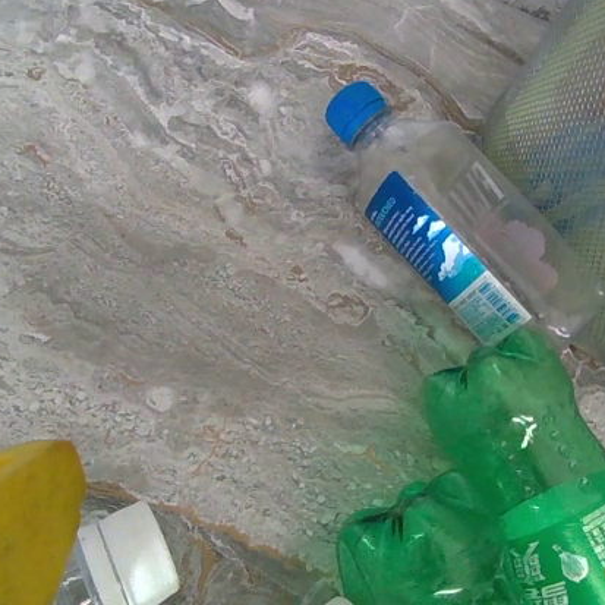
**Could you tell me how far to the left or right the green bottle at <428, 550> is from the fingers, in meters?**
0.021 m right.

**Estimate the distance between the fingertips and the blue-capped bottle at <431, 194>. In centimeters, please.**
About 18.1 cm.

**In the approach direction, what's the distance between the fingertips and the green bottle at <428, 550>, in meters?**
About 0.059 m.

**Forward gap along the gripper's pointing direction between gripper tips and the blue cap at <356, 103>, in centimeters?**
About 21.9 cm.

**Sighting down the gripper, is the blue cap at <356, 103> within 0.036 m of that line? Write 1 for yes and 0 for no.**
1

